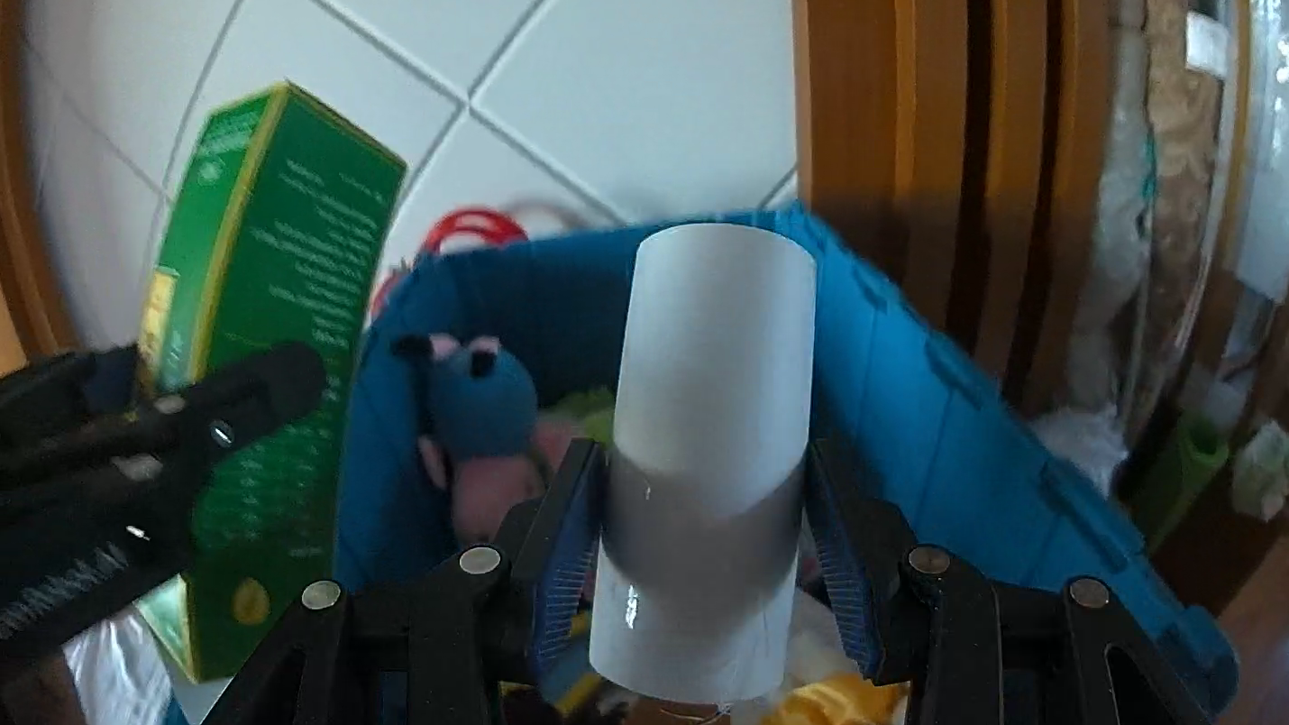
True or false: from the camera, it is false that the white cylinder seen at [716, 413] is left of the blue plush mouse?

True

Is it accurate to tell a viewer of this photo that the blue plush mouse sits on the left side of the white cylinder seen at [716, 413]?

Yes

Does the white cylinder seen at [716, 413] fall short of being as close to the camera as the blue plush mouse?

No

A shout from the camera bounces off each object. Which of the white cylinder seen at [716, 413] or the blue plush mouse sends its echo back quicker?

The white cylinder

